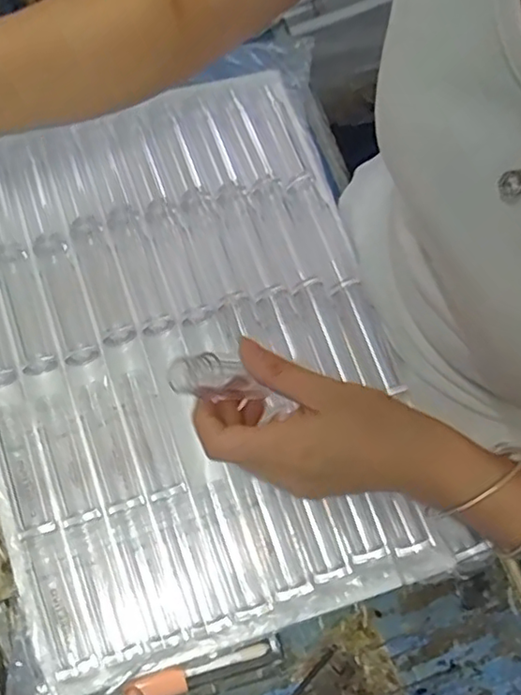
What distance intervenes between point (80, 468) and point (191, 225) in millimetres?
200

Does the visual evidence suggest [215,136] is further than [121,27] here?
Yes

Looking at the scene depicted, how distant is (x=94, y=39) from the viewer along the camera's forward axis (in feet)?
1.107

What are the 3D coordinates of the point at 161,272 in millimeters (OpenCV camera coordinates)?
(-73, -53, 436)

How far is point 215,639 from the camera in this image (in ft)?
1.150

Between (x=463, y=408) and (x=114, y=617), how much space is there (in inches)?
11.18

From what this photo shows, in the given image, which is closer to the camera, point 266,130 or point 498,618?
point 498,618

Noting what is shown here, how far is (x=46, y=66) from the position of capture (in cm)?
32.4

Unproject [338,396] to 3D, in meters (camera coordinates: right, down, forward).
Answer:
(0.038, 0.026, 0.303)

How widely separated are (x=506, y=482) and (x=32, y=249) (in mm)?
342

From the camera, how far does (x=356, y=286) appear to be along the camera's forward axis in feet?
1.522

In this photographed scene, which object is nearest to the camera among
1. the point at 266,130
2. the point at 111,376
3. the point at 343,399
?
the point at 343,399

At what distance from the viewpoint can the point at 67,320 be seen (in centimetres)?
41.4

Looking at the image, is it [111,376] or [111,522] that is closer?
[111,522]

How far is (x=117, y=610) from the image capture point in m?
0.351

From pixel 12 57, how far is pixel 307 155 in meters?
0.251

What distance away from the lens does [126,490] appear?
0.387m

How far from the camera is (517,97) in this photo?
23.3 centimetres

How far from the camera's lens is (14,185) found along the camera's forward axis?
0.444m

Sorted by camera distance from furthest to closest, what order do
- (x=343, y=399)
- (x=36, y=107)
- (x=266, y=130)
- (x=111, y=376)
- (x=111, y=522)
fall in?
(x=266, y=130), (x=111, y=376), (x=111, y=522), (x=36, y=107), (x=343, y=399)

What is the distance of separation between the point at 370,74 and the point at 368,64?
0.040 ft

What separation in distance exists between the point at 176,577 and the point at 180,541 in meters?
0.023

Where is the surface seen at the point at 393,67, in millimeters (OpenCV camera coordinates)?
(57, -121, 286)
